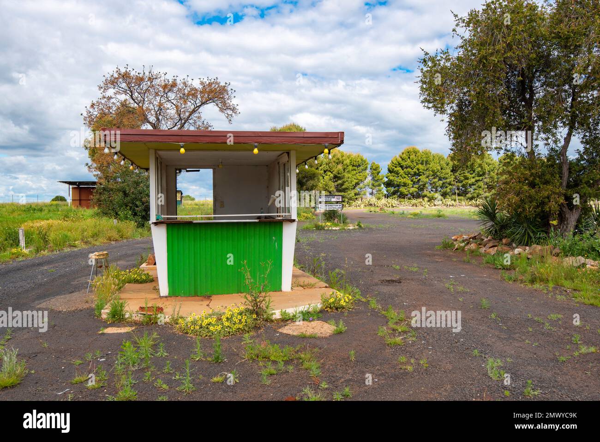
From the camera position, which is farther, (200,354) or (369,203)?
(369,203)

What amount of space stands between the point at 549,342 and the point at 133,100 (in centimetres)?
2944

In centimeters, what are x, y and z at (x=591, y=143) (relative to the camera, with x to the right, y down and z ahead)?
(765, -204, 1092)

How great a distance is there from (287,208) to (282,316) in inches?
89.2

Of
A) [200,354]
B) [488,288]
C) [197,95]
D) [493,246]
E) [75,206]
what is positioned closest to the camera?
[200,354]

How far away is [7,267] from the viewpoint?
36.8 feet

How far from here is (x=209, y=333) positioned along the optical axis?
5305 millimetres

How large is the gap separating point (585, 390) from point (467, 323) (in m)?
2.14

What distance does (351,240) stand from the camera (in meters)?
16.8

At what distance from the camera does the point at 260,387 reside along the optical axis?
3834 millimetres

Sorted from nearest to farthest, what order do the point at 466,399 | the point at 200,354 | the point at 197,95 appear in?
the point at 466,399 < the point at 200,354 < the point at 197,95

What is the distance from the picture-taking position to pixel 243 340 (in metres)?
5.11

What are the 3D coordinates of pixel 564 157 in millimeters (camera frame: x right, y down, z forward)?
(7012, -1678, 11023)

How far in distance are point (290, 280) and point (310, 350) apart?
8.20 feet

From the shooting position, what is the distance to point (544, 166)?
11.2 m

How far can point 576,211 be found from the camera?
36.0ft

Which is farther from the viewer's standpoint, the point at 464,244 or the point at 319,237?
the point at 319,237

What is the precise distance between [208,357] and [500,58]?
10202 mm

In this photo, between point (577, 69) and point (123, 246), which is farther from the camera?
point (123, 246)

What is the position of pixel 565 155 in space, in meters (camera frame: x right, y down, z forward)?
(7.04, -1.74, 11.03)

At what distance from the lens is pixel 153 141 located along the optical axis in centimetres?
619
